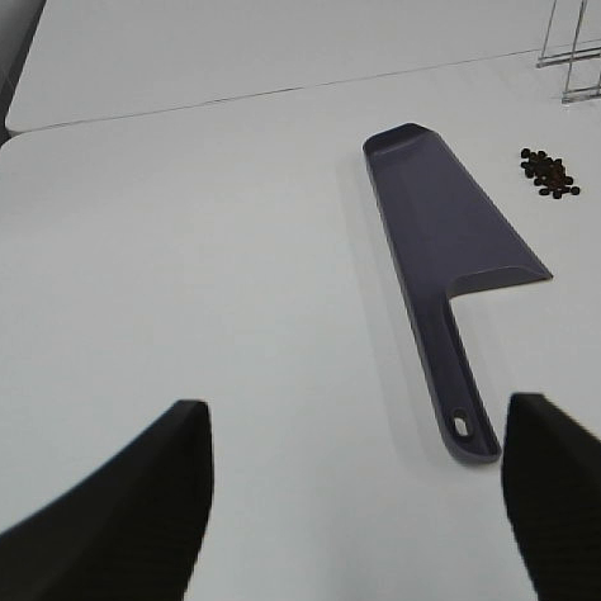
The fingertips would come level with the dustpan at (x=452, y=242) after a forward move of 37.0 cm.
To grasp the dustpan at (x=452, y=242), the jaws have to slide right.
